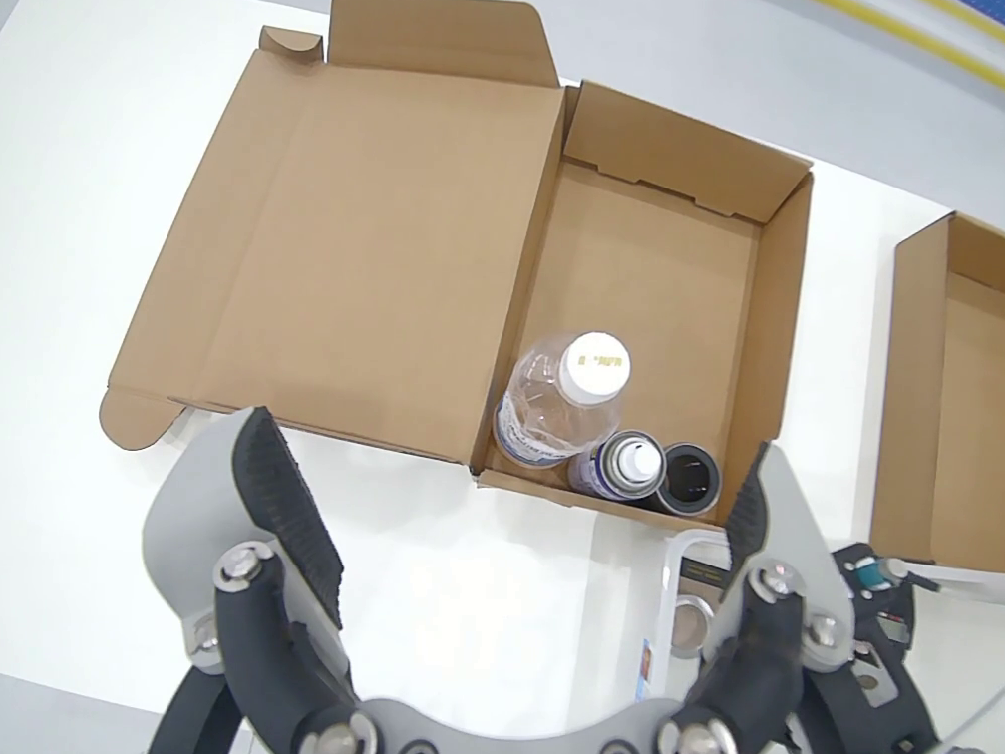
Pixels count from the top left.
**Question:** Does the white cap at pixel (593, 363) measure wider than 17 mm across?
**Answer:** Yes

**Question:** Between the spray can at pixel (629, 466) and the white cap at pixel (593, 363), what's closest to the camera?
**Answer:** The white cap is nearer.

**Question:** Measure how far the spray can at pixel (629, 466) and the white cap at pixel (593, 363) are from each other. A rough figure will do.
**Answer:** roughly 105 mm

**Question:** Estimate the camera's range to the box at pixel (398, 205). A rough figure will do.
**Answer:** 355 mm, roughly.

